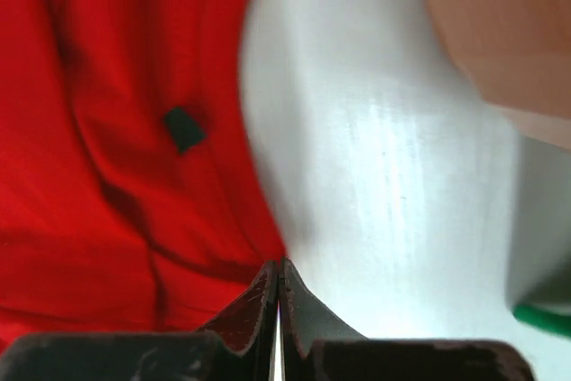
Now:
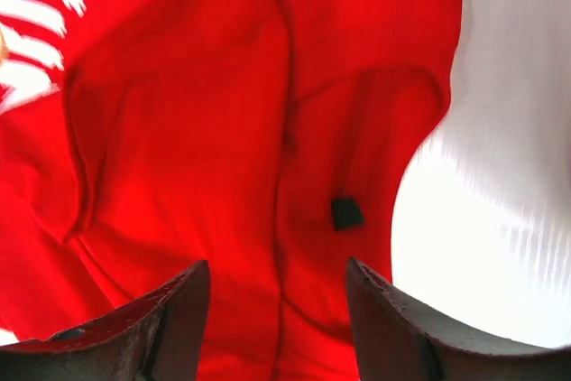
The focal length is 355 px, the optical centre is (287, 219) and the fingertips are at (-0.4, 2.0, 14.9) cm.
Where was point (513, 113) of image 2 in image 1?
out of view
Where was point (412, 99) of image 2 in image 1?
out of view
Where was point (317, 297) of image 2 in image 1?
[184, 235]
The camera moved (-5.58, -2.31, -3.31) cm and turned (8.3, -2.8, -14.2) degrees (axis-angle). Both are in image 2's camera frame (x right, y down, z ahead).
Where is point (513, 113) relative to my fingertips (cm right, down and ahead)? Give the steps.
Match in image 1: out of view, so can't triangulate
Depth: about 15.4 cm
Right of the camera: about 10.0 cm
Down from the camera: about -4.7 cm
From the fingertips = (right, down, depth) - fingertips = (10.0, -4.7, 15.4) - (-0.4, 2.0, 14.9) = (10.4, -6.7, 0.5) cm
Between the fingers? no
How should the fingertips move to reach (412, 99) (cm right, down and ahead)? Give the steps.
Match in image 1: out of view, so can't triangulate
Depth: about 15.2 cm
Right of the camera = (x - centre x) * depth / focal length = (412 - 287) * 15.2 / 355 = 5.4 cm
Down from the camera = (y - centre y) * depth / focal length = (99 - 219) * 15.2 / 355 = -5.1 cm
From the fingertips = (right, down, depth) - fingertips = (5.4, -5.1, 15.2) - (-0.4, 2.0, 14.9) = (5.8, -7.1, 0.3) cm
Between the fingers? no
